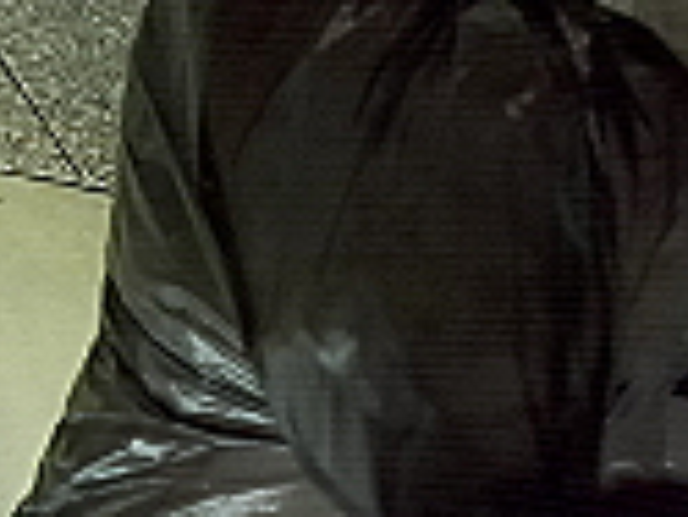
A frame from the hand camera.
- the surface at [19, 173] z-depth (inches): 28
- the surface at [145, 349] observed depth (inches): 6
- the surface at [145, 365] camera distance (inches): 6
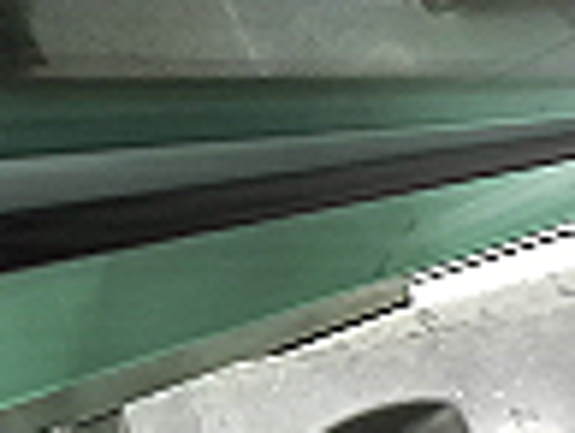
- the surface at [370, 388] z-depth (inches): 62
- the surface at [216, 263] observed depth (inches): 6
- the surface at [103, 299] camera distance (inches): 5
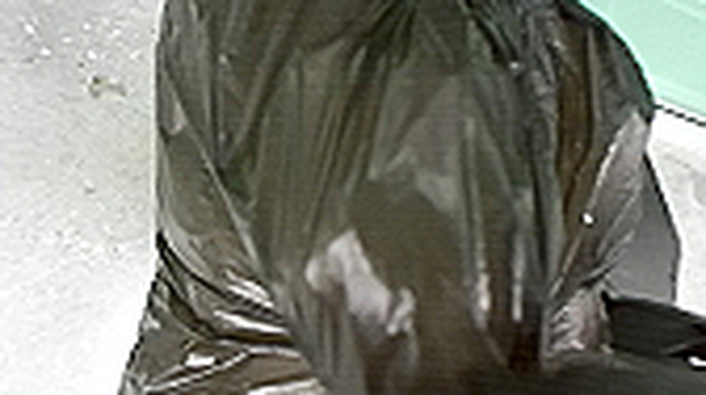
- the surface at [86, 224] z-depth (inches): 24
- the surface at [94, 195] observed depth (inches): 24
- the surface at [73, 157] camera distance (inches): 24
